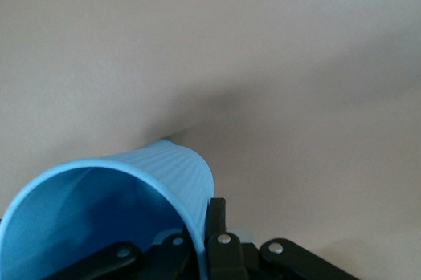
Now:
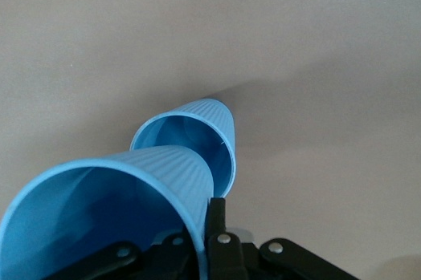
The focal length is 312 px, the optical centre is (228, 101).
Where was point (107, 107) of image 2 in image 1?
[91, 144]
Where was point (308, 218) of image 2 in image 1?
[239, 221]
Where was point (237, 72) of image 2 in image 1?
[180, 119]
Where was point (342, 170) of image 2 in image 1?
[259, 185]
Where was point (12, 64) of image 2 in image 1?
[22, 115]
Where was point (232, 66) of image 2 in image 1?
[176, 115]
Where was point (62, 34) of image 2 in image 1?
[57, 94]
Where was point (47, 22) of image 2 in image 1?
[46, 86]
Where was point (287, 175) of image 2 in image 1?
[220, 190]
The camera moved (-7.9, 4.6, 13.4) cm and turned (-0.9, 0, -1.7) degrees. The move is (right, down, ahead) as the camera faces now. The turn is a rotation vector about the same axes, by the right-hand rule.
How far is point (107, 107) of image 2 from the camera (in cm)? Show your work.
Match in image 1: (91, 144)
Lens distortion: small
Corrected for the turn = (91, 144) rotated by (0.9, 0, 1.7) degrees = (90, 135)
Parallax in y = 135 − 107 = 28 px
Pixels from centre = 135 − 101 = 34 px
Depth = (focal length × move down − pixels from centre × move ahead) / parallax = (312 × 4.6 − 34 × 13.4) / 28 = (1435.2 − 455.6) / 28 = 979.6 / 28 = 35.0 cm
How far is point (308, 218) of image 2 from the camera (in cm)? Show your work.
Match in image 1: (239, 221)
Lens distortion: small
Corrected for the turn = (239, 221) rotated by (0.9, 0, 1.7) degrees = (235, 216)
Parallax in x = 235 − 308 = -73 px
Pixels from centre = 235 − 228 = 7 px
Depth = (focal length × move right − pixels from centre × move ahead) / parallax = (312 × (-7.9) − 7 × 13.4) / (-73) = (-2464.8 − 93.8) / (-73) = -2558.6 / (-73) = 35.0 cm
